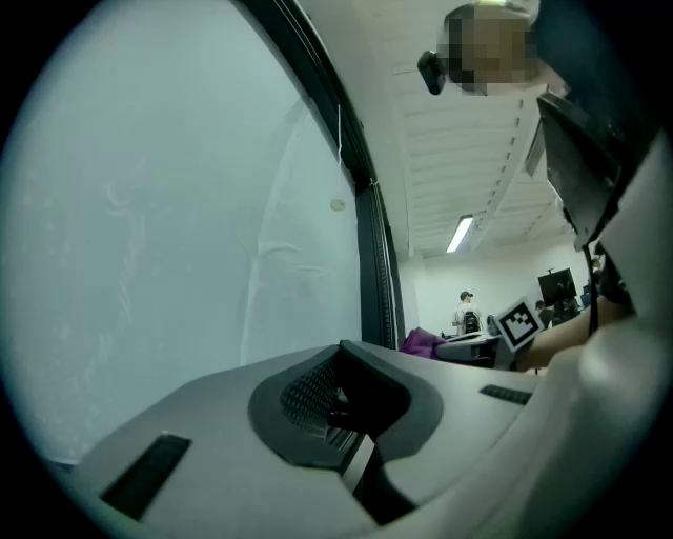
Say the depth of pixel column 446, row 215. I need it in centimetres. Pixel column 446, row 215 sits about 228cm away.
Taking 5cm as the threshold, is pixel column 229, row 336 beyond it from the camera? yes
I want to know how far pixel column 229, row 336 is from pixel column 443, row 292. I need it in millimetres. Straight line: 3498mm.
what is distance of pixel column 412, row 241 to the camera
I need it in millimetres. Its depth is about 2794mm.
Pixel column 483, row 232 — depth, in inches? 97in or so.
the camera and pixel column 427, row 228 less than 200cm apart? no
